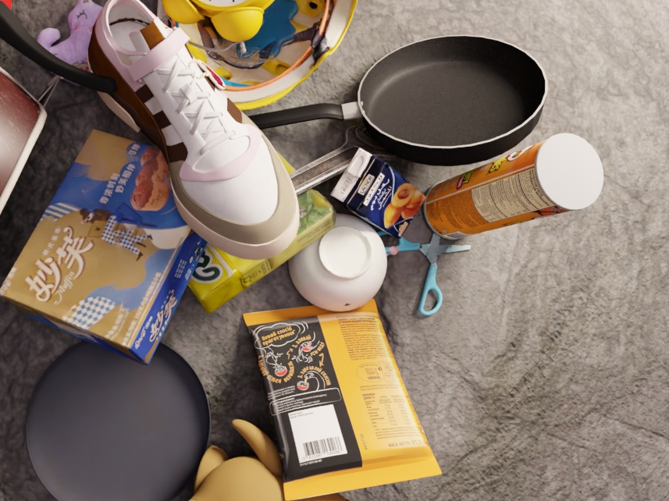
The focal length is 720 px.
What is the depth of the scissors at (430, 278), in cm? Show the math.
Edges: (385, 247), (471, 247)
Actual size across the view ≈ 10.4 cm
Size in the image = 471 − 385 = 86 px
Distance from the camera = focal length × actual size ÷ size in the image = 720 × 10.4 ÷ 86 = 87.1 cm
